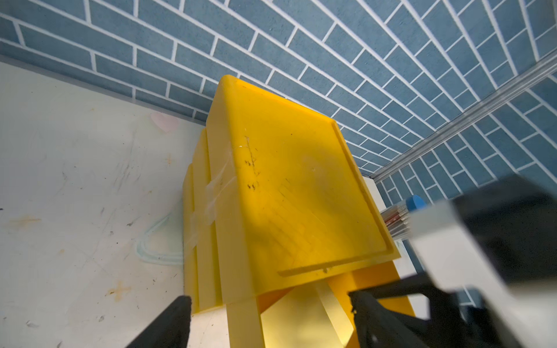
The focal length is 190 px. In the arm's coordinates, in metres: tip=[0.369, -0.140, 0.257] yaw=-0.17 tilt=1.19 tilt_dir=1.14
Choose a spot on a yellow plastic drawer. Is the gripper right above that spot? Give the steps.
Yellow plastic drawer: pixel (292, 210)
Going straight down, the gripper lands at: (174, 327)
Offset right in the picture: about 0.037 m
Offset up in the picture: about 0.069 m
Picture right, in the arm's axes = (cos(yaw), sin(yaw)) = (cos(-0.17), sin(-0.17)) = (0.986, -0.169)
Picture up, in the arm's axes = (-sin(yaw), cos(yaw)) = (0.169, 0.986)
Move = offset right * picture right + offset up * picture up = 0.037 * (0.986, -0.169) + 0.069 * (0.169, 0.986) = (0.048, 0.062) m
Goal = tip + move = (0.369, -0.140) + (0.048, 0.062) = (0.417, -0.078) m
Distance to move = sqrt(0.048^2 + 0.062^2) = 0.078 m
Lined up (within 0.02 m)? 0.078 >= 0.02, so no
